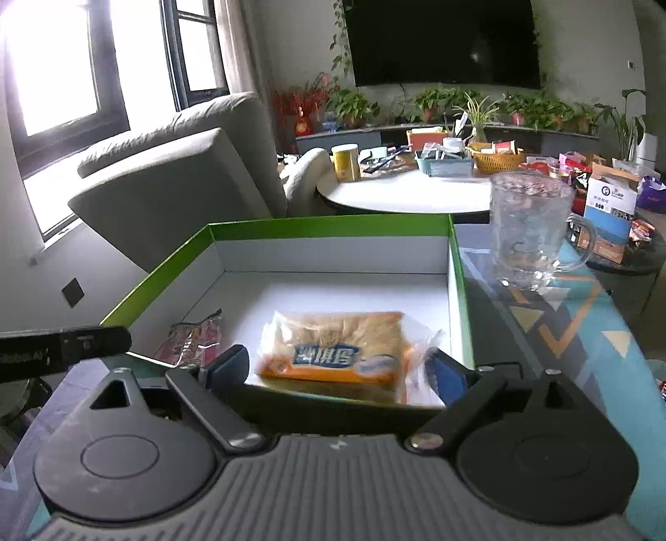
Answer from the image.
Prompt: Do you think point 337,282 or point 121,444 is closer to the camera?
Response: point 121,444

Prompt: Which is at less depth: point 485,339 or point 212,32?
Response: point 485,339

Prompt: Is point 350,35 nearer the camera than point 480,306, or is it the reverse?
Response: point 480,306

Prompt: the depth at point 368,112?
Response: ~85.9 inches

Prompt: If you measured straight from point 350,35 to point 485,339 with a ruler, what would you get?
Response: ~102.9 inches

